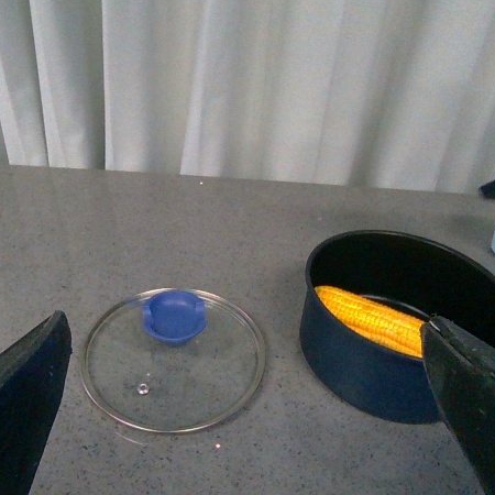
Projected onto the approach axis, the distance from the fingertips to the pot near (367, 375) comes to 158 millimeters.
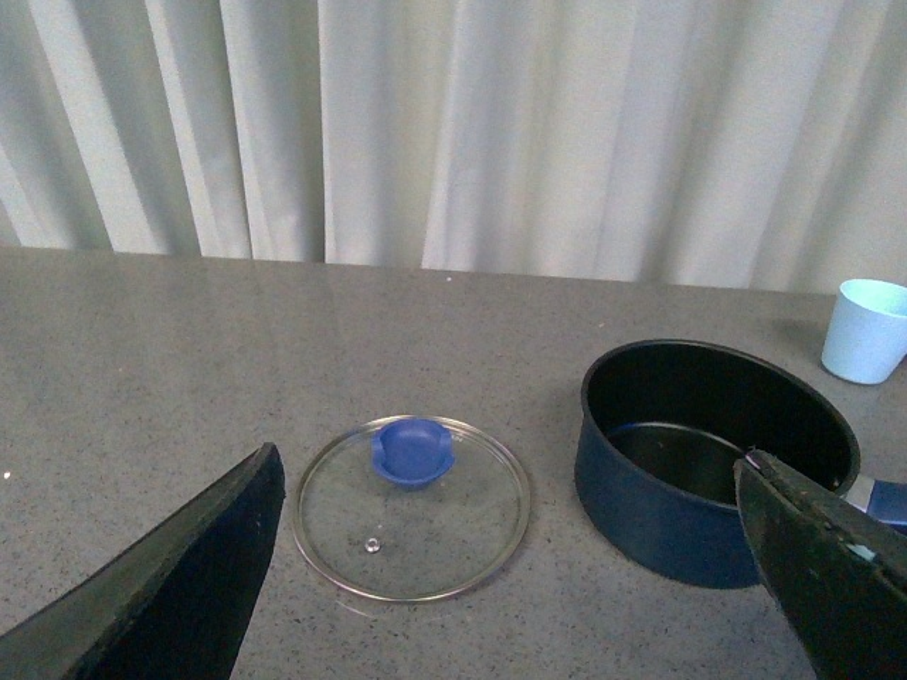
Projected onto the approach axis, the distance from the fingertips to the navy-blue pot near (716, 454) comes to 269 millimeters.
